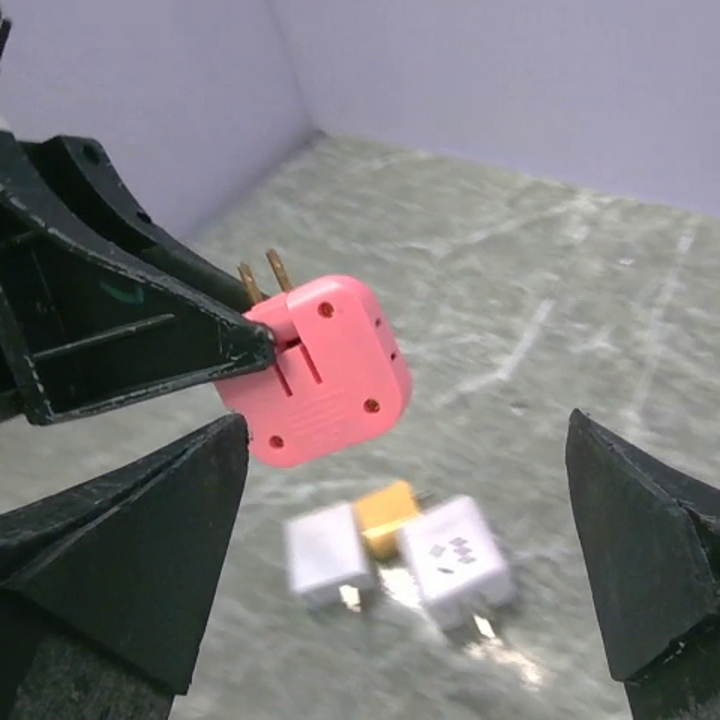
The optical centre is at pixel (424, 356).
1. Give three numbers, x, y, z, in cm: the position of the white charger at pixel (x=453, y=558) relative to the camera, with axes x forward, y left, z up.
(35.9, -1.8, -12.3)
